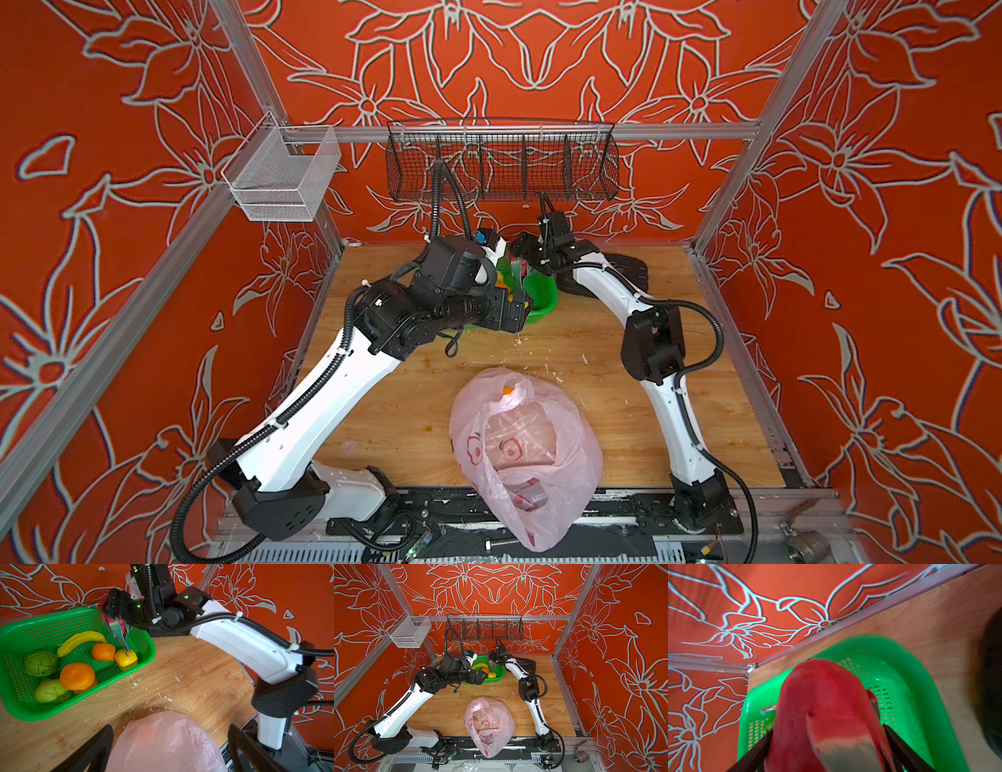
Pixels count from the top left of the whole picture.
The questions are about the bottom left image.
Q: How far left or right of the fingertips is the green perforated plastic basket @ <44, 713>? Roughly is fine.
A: Left by 28 cm
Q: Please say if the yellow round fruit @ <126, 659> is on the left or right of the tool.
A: Left
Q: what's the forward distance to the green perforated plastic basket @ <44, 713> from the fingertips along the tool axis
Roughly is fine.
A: 13 cm
